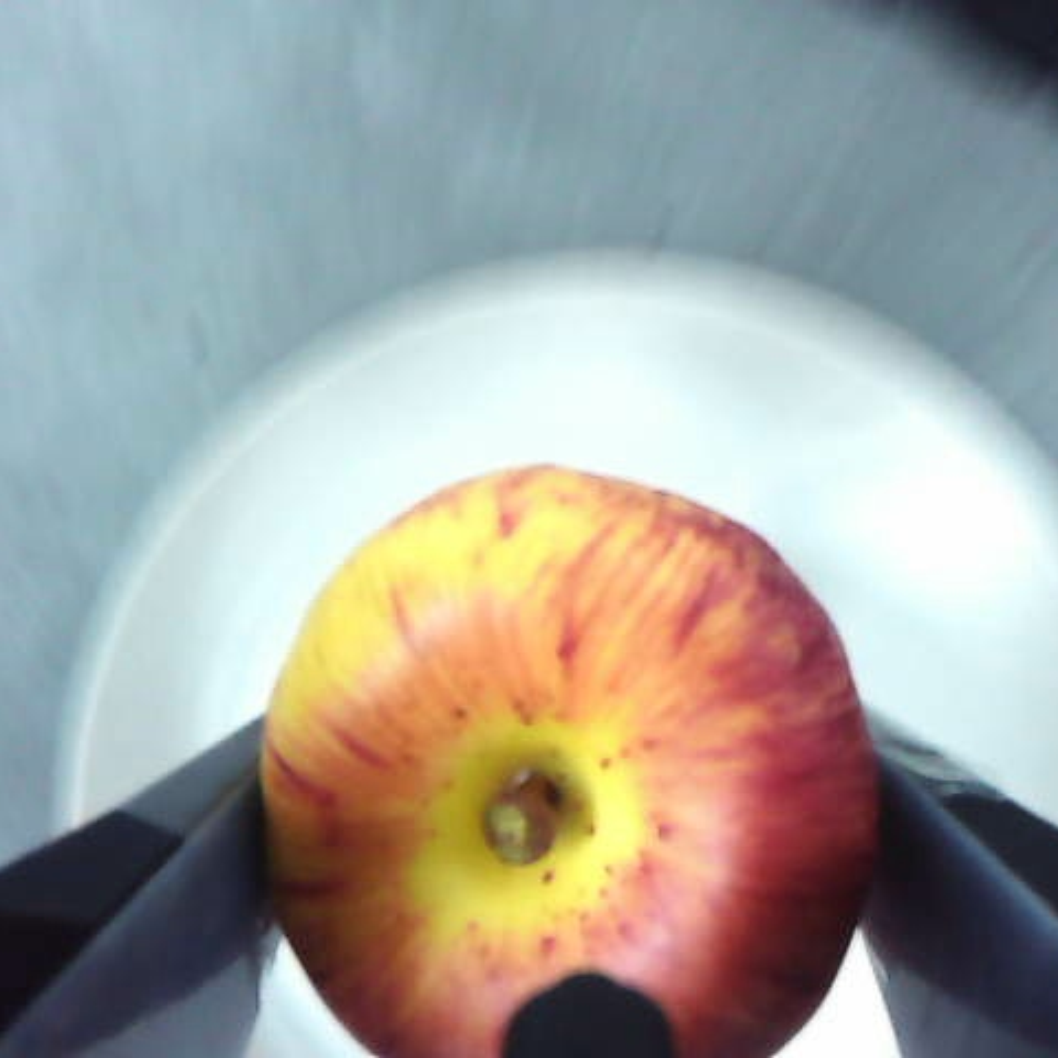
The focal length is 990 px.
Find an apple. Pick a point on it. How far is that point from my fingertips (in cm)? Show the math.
Where the fingertips would meet: pixel (572, 717), depth ≈ 13.4 cm
Apple: pixel (567, 739), depth ≈ 9.8 cm
Forward = object depth - fingertip depth = 9.8 - 13.4 = -3.6 cm
Right of the fingertips ≈ 0.0 cm
Down from the fingertips ≈ -0.5 cm
Total distance = √(forward² + right² + down²) = √((-3.6)² + 0.0² + (-0.5)²) = 3.6 cm
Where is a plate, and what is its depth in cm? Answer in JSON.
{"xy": [728, 386], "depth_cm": 23.4}
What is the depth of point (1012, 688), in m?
0.21
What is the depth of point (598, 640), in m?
0.10
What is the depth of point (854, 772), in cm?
10.0
